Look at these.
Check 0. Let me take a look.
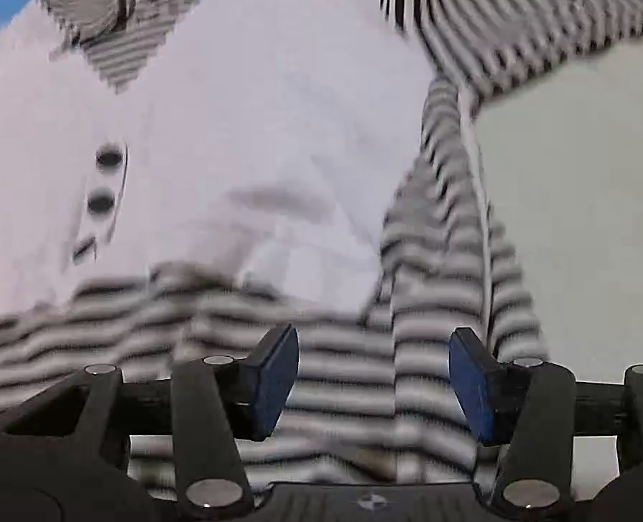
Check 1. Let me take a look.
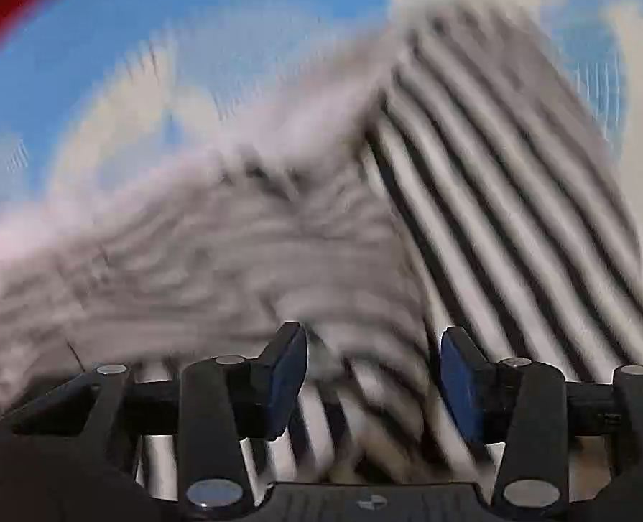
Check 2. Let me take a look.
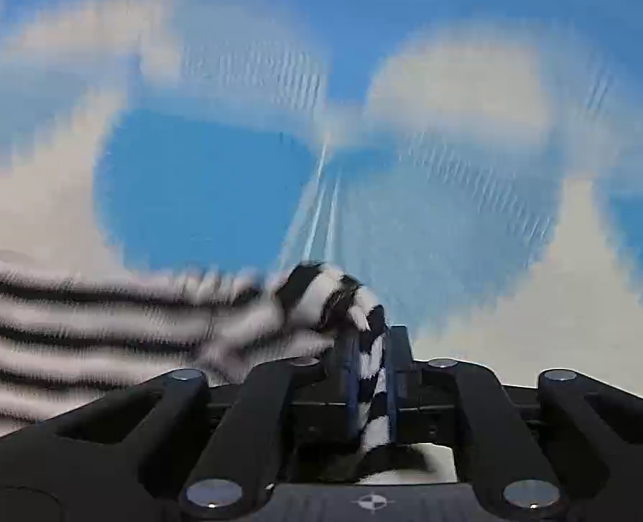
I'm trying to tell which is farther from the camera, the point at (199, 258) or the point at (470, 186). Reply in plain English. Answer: The point at (470, 186) sits farther back.
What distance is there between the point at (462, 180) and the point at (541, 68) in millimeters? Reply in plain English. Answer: Approximately 161 mm.
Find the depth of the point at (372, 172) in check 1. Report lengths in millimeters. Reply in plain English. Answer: Close to 279 mm.
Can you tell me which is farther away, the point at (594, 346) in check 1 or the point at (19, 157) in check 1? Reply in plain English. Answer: The point at (19, 157) in check 1, I'd say.
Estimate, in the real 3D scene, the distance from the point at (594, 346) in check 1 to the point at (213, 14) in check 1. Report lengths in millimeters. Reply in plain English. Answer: My estimate is 405 mm.
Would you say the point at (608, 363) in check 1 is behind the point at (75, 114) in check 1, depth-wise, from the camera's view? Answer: No.
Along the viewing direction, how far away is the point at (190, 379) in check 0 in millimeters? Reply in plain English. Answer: About 92 mm from the camera.
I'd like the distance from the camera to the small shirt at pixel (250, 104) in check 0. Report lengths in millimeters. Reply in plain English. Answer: 365 mm or so.
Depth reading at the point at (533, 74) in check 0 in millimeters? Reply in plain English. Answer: The camera is 352 mm from the point at (533, 74) in check 0.
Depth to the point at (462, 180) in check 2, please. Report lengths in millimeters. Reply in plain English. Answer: Somewhere near 283 mm.
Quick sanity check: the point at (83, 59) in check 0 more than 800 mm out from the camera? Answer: No.
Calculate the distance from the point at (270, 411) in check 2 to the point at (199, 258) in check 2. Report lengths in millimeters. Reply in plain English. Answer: That's roughly 168 mm.
